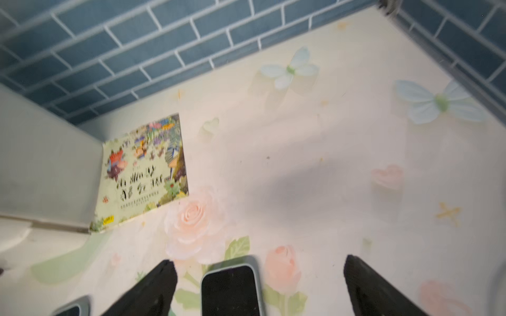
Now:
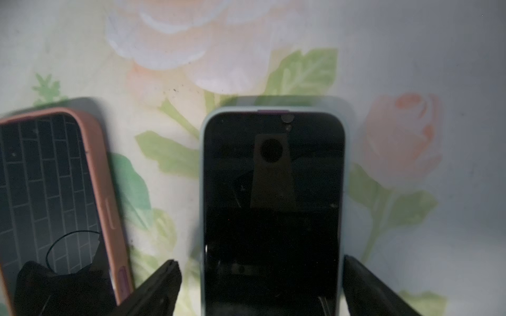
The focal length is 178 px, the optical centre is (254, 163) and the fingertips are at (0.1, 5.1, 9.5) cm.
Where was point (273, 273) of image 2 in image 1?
out of view
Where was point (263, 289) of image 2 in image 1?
out of view
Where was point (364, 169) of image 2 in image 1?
[270, 286]
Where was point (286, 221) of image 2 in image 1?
out of view
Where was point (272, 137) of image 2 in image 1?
[227, 281]
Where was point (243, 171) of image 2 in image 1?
[217, 300]
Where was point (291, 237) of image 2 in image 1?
out of view
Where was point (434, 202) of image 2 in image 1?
[306, 297]
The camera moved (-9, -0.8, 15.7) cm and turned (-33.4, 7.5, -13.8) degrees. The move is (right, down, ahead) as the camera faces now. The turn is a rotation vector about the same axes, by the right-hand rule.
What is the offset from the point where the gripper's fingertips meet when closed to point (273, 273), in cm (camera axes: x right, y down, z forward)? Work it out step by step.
In image 1: out of view, so can't triangulate
Estimated depth ~ 9.7 cm
Right of the camera ~ 1.0 cm
Down from the camera ~ 5.6 cm
From the fingertips = (right, down, depth) - fingertips = (1.0, 5.6, 9.7) - (0.1, 5.1, 9.5) = (0.9, 0.5, 0.2) cm
Between the fingers? yes
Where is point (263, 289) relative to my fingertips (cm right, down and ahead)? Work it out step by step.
In image 1: out of view, so can't triangulate
Estimated depth ~ 9.8 cm
Right of the camera ~ 0.4 cm
Down from the camera ~ 6.5 cm
From the fingertips = (right, down, depth) - fingertips = (0.4, 6.5, 9.8) - (0.1, 5.1, 9.5) = (0.3, 1.4, 0.3) cm
Between the fingers? maybe
